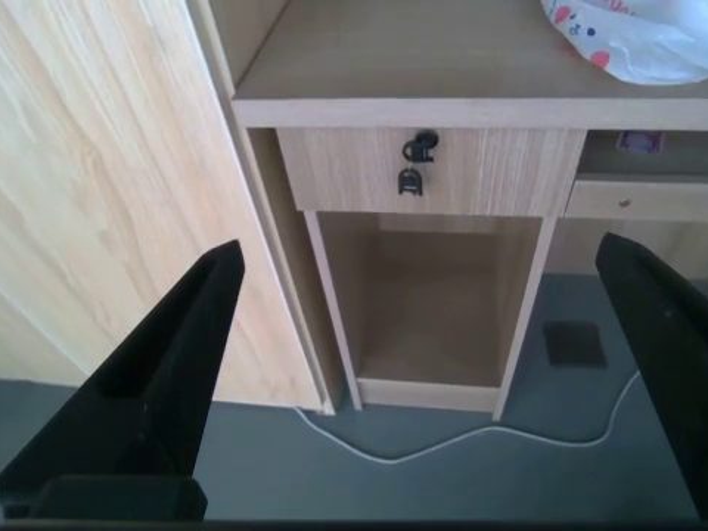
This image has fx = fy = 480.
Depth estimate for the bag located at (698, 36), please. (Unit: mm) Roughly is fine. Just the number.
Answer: 324
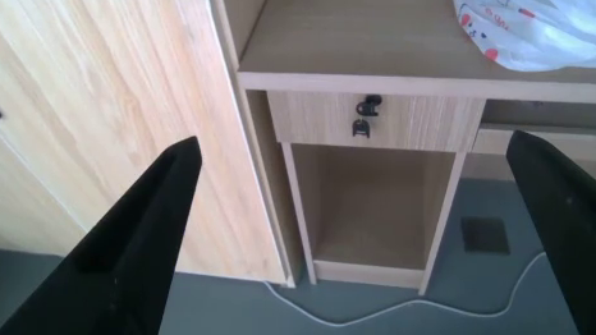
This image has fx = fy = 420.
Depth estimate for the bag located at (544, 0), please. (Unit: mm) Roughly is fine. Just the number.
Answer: 403
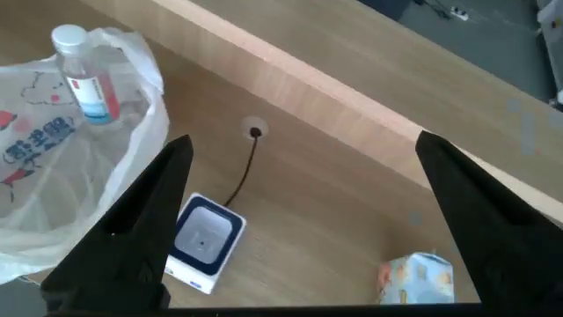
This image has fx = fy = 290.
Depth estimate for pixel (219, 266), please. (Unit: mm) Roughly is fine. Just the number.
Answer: 416
